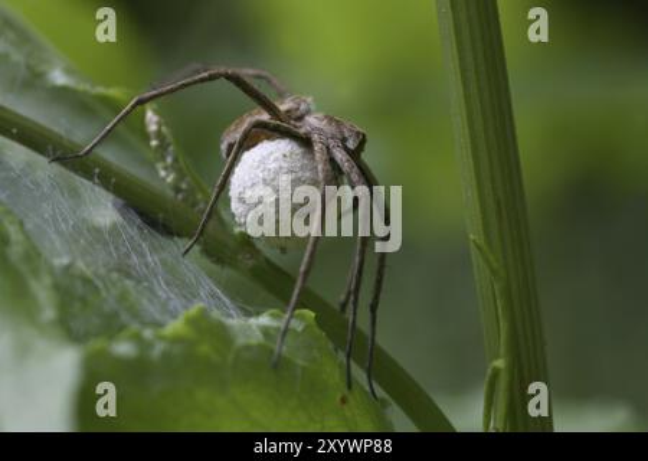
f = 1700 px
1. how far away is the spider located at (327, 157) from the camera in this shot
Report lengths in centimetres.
13.6 centimetres
